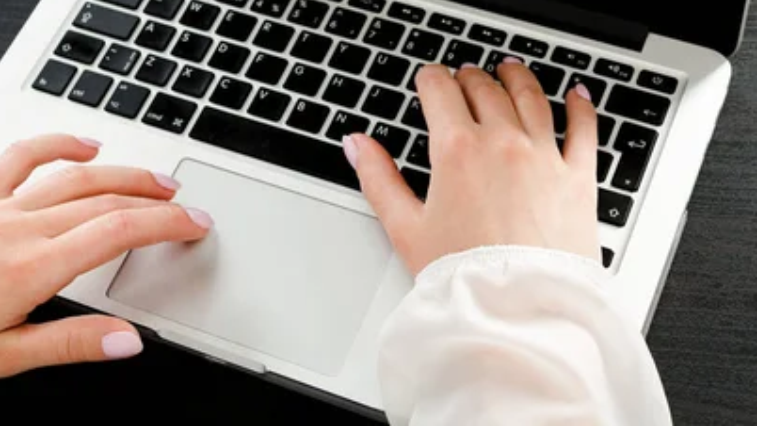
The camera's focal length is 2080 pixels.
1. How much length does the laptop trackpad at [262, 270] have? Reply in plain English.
Around 101 mm long.
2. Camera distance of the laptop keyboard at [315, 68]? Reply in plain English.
The depth is 919 mm.
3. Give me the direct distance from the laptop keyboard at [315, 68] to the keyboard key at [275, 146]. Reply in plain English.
Just about 43 mm.
